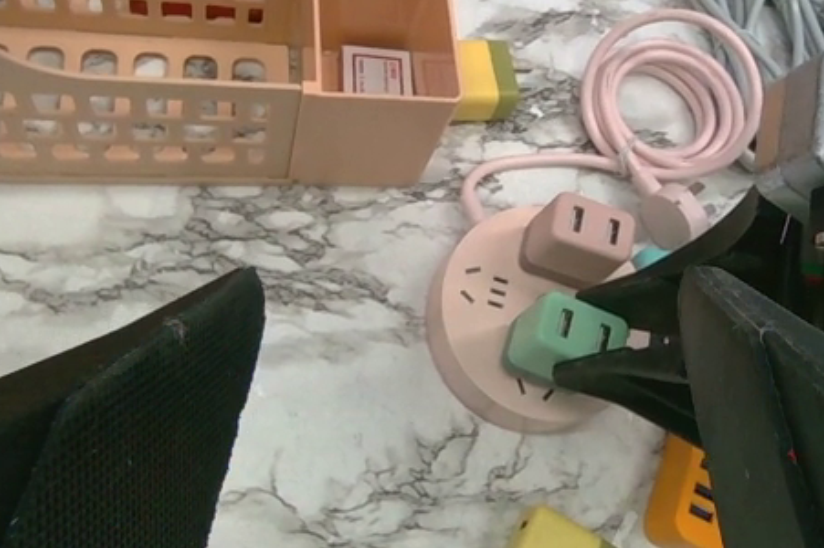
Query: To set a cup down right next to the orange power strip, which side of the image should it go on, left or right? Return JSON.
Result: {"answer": "right"}
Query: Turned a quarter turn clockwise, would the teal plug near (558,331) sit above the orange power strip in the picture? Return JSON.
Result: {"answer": "yes"}
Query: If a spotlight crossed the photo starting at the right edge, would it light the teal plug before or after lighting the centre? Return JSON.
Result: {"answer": "before"}
